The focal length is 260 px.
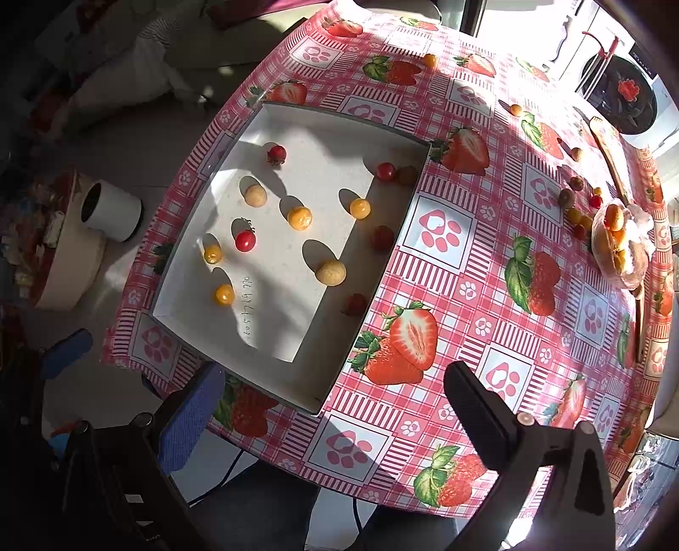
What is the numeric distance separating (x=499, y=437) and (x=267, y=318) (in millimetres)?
232

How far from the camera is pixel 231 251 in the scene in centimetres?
27.3

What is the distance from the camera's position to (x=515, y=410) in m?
0.22

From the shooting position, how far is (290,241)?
0.875 feet

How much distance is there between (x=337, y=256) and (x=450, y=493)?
0.31 metres

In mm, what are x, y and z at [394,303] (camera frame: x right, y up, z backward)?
(61, -14, -252)

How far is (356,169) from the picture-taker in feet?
0.89

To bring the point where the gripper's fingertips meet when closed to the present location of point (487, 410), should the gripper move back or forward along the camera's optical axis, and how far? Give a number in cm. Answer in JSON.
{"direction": "back", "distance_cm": 5.7}

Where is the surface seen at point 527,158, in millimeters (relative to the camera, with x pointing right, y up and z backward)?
(267, 180, -252)

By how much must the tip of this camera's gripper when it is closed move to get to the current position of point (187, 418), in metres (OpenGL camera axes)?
(-0.053, -0.010, 0.054)

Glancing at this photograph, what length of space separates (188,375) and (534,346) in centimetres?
40.2

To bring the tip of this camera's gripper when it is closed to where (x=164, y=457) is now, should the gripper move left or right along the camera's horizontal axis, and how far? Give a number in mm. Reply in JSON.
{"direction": "left", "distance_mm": 54}

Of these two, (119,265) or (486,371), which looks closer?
(486,371)

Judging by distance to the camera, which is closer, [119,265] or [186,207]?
[186,207]

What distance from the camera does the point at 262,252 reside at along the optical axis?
26.8cm

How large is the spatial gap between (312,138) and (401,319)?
23.5 centimetres

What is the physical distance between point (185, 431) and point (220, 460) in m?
1.04

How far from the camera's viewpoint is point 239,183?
0.28 meters

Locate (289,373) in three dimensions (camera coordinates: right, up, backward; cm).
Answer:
(-4.3, -8.5, -25.1)

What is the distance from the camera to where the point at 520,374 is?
0.23m

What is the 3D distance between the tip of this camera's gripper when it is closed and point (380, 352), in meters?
0.13

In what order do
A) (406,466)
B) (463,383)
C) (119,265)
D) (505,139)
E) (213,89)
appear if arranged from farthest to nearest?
(119,265)
(213,89)
(505,139)
(406,466)
(463,383)

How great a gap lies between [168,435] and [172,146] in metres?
1.46

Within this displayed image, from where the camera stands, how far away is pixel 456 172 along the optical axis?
0.852 feet

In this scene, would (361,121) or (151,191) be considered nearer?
(361,121)

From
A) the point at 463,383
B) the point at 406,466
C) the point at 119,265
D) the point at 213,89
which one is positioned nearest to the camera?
the point at 463,383

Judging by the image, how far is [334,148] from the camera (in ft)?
0.91
